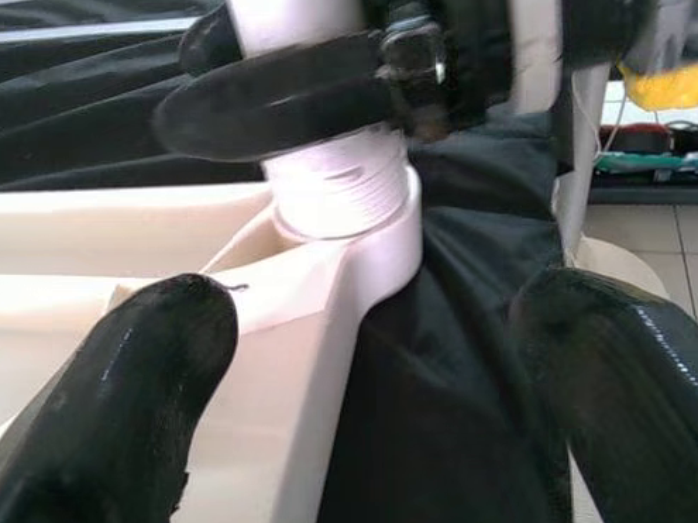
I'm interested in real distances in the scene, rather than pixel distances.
distance the spot at (660, 519) to the spot at (250, 148): 126 millimeters
sensor-to-spot at (564, 417) distance: 87 millimeters
camera depth of the spot at (388, 191): 209 millimeters
camera range to the spot at (599, 296): 78 millimeters
the spot at (470, 413) depth (from camera): 203 millimeters
